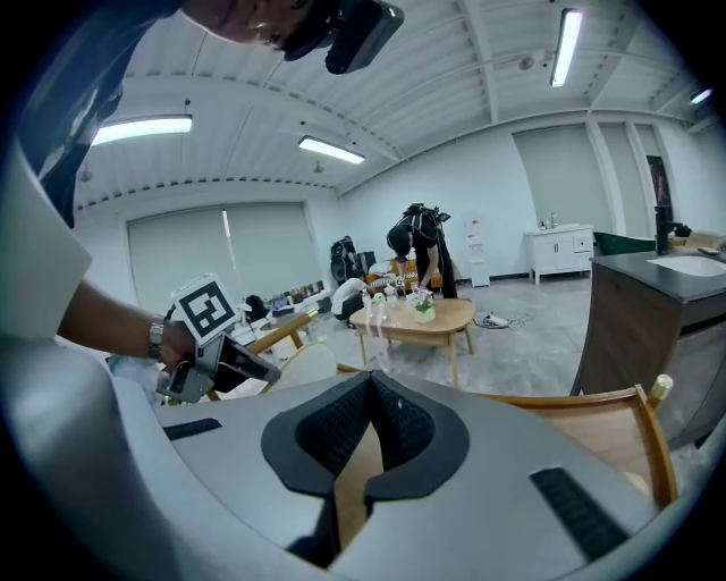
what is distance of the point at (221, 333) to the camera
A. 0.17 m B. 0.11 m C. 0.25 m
A
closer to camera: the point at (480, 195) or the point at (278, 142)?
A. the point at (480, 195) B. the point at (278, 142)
B
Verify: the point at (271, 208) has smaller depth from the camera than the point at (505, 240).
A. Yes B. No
B
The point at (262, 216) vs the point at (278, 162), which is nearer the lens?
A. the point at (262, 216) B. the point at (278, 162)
B
